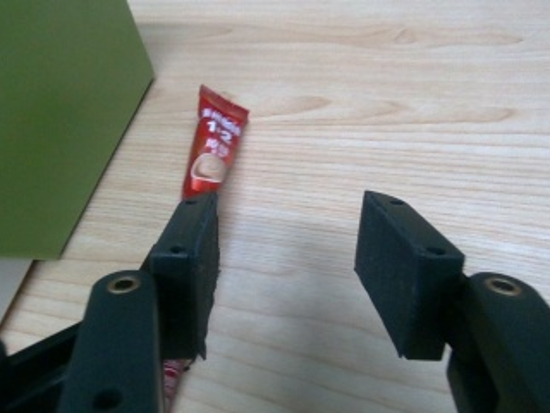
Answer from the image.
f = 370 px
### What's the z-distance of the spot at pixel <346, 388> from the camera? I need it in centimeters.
About 11.7 centimeters.

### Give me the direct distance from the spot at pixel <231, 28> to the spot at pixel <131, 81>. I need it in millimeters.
About 83 millimeters.

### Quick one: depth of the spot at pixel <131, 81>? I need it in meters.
About 0.189 meters.

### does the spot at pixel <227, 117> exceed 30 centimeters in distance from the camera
No.

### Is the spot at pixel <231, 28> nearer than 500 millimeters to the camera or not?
Yes.

